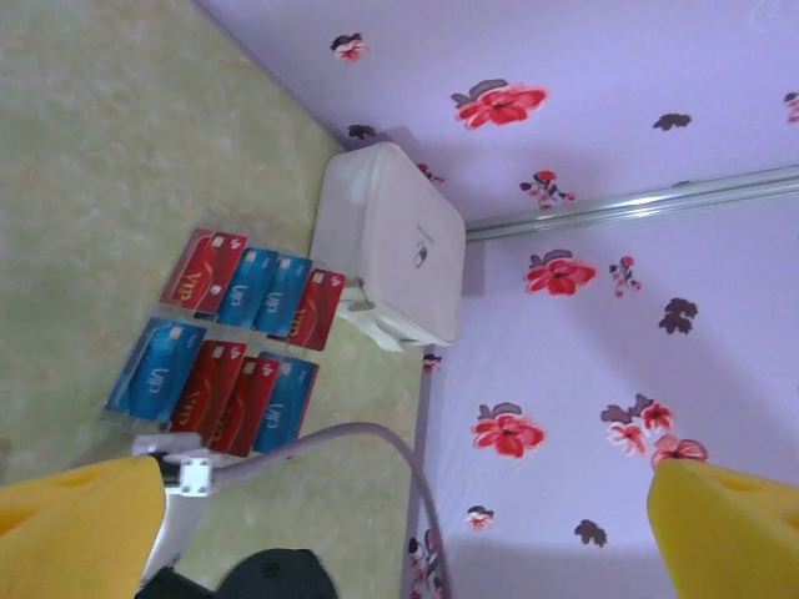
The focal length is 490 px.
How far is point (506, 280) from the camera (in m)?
0.893
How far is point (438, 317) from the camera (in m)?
0.713
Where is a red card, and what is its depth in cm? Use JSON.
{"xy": [237, 429], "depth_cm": 40.5}
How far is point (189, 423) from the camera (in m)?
0.401
